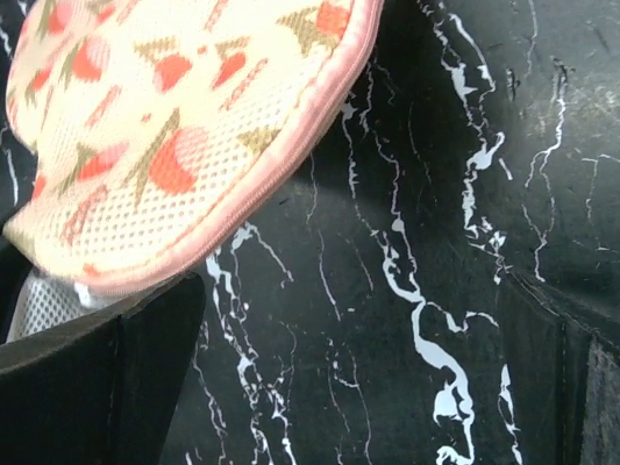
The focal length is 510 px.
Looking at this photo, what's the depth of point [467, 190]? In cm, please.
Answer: Roughly 23.9cm.
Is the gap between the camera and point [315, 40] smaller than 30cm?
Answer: yes
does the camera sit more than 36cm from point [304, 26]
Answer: no
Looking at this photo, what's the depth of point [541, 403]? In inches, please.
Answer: I'd say 4.3in.
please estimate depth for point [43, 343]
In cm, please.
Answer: Estimated at 9.5cm.
